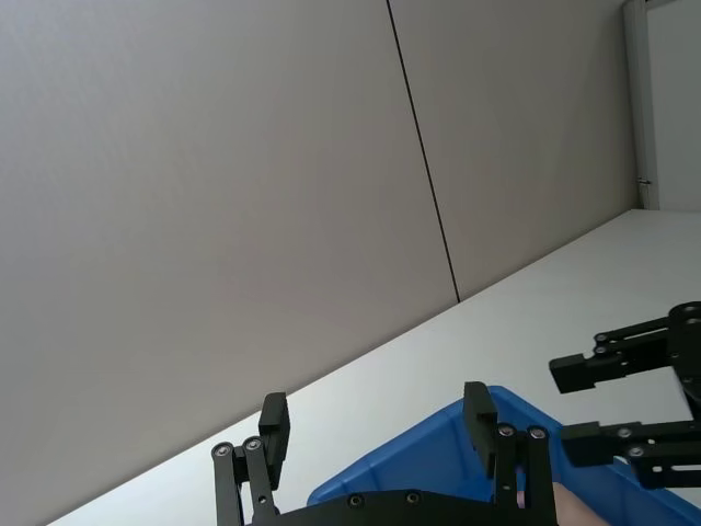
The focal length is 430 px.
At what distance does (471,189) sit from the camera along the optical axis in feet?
2.08

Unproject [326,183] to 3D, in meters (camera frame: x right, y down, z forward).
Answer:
(-0.031, -0.089, 0.532)

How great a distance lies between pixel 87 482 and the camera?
17.75 inches

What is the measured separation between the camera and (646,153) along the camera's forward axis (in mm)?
757

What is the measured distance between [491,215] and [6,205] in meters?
0.59

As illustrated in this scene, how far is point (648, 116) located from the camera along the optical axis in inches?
28.68

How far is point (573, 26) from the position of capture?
2.187 ft

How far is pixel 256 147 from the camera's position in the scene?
488 millimetres

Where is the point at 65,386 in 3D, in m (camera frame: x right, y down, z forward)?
(-0.290, 0.131, 0.432)

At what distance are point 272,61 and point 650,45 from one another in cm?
61.6

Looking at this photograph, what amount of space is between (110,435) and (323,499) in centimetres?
29.5

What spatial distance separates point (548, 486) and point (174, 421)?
452mm

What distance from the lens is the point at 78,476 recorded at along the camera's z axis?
44.6 cm

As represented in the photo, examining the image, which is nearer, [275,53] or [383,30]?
[275,53]

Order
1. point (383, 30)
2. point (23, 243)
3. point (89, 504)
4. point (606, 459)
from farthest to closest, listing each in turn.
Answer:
point (383, 30), point (89, 504), point (23, 243), point (606, 459)

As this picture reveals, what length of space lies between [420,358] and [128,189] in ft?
1.26

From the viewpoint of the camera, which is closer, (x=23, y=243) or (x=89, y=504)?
(x=23, y=243)

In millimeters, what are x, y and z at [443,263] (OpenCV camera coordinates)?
(132, 10, 629)

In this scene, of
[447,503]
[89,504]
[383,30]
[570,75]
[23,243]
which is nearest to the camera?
[447,503]

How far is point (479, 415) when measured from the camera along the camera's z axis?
15.2 cm

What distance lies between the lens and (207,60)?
45.2cm

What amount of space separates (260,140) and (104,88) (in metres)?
0.16

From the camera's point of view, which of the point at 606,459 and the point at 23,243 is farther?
the point at 23,243
